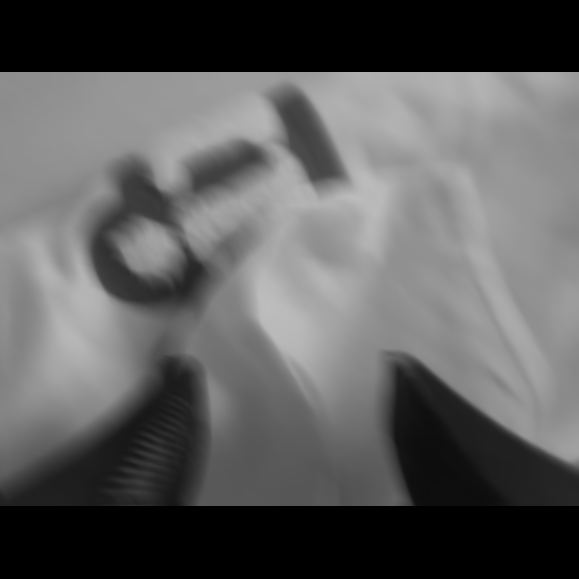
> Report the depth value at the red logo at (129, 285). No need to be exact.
17cm
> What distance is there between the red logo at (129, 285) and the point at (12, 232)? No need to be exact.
5cm
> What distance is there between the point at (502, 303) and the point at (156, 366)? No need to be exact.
12cm
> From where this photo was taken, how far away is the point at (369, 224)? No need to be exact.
17cm
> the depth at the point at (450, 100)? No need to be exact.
18cm
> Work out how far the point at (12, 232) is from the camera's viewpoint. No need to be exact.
18cm
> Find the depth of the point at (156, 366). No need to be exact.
17cm
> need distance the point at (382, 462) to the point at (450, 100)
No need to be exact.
14cm
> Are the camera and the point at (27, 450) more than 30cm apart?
Nope
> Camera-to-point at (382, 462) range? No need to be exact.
15cm
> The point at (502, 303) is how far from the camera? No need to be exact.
17cm
